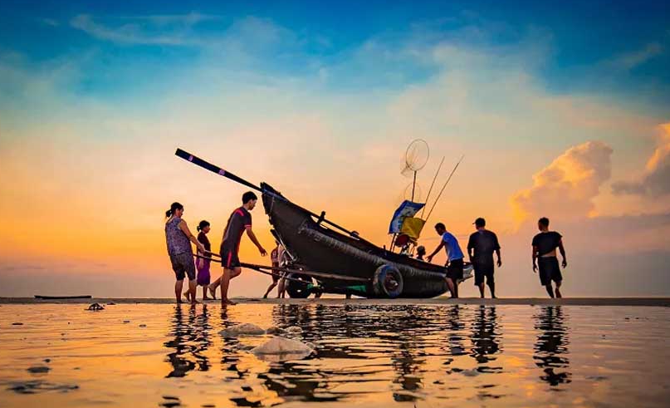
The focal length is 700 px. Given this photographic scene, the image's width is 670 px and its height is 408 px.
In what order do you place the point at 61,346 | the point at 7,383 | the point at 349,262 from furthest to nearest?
the point at 349,262 > the point at 61,346 > the point at 7,383

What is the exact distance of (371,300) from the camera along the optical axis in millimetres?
16173

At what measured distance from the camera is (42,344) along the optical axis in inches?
216

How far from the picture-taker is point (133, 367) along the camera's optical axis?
3904mm

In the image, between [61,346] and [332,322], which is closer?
[61,346]

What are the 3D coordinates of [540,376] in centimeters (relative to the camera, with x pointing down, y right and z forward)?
(87, 103, 352)

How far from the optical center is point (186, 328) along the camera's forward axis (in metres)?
7.11

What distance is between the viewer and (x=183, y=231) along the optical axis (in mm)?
13952

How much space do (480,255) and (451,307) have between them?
12.9 feet

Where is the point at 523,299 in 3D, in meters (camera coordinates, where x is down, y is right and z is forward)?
(2.05, 4.05, 14.99)

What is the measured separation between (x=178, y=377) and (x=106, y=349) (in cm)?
177

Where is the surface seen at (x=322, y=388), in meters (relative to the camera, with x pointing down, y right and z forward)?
(0.82, -0.06, 3.09)

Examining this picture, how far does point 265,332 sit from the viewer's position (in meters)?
6.45

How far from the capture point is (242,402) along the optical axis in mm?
2763

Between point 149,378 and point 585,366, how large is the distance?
240 centimetres

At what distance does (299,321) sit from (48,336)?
308 centimetres

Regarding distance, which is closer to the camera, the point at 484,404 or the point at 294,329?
the point at 484,404

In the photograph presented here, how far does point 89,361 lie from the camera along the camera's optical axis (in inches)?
167

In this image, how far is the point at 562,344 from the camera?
532 cm

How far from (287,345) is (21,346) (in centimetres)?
228

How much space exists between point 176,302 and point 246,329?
10096 millimetres

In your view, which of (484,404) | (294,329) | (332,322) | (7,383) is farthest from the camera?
(332,322)
